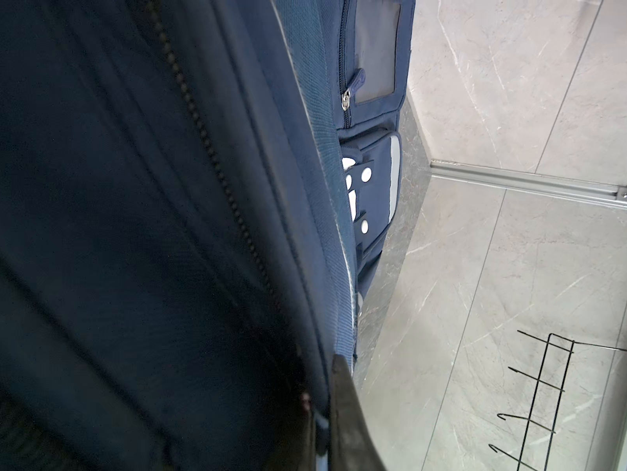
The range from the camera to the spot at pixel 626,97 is 0.342 m.
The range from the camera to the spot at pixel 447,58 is 0.393 m.
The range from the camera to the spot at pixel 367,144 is 0.241 m.
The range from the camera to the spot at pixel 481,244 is 0.669 m.
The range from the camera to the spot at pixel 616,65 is 0.309 m.
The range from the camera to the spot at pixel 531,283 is 0.599 m.
